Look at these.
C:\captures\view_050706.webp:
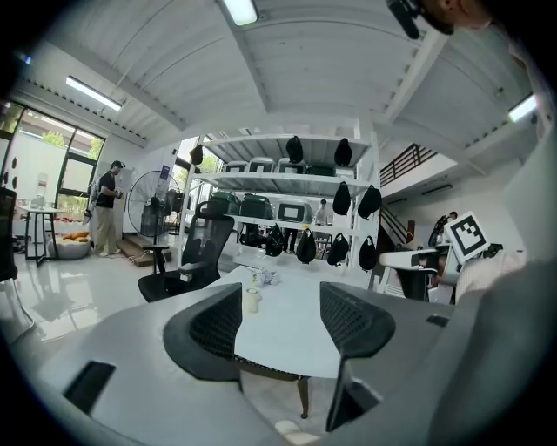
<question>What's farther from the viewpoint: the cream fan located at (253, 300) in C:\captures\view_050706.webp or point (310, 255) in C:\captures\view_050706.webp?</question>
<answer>Point (310, 255) in C:\captures\view_050706.webp</answer>
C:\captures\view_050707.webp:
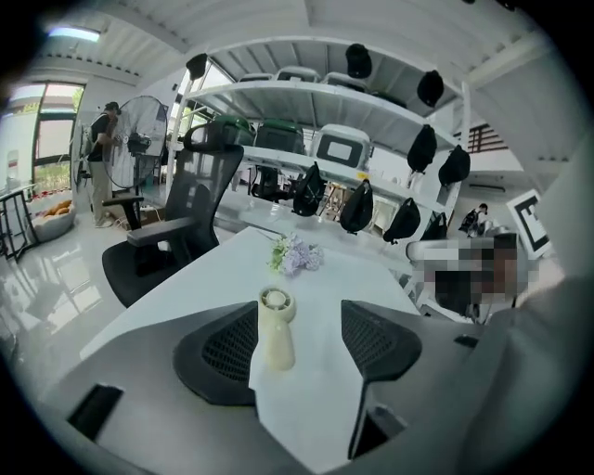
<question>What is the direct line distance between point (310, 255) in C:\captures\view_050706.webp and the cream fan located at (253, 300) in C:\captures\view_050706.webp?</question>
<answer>60.8cm</answer>
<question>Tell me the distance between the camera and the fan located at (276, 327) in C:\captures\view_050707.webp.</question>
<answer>18.5cm</answer>
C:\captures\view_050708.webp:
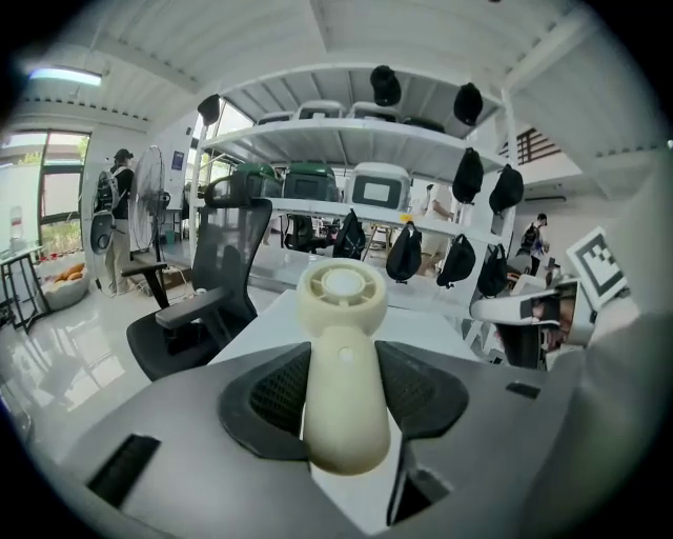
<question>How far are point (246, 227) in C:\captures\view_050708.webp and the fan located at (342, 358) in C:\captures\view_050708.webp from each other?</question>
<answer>74.6cm</answer>
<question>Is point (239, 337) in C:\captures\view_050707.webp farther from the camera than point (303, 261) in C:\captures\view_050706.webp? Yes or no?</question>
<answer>No</answer>
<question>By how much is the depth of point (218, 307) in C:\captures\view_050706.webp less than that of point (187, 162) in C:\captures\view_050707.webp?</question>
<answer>58.0cm</answer>
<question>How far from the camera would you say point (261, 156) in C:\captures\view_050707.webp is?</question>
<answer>67.5cm</answer>
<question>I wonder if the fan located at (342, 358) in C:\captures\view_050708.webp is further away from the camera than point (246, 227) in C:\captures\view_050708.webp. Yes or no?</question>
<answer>No</answer>
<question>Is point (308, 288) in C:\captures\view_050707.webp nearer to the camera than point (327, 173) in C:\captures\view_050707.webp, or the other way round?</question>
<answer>Point (308, 288) in C:\captures\view_050707.webp</answer>
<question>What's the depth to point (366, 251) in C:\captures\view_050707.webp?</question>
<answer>76.7cm</answer>
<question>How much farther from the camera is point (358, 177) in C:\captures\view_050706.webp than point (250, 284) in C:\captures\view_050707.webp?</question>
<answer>119.3cm</answer>
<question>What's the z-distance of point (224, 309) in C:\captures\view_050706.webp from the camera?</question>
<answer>6.7cm</answer>
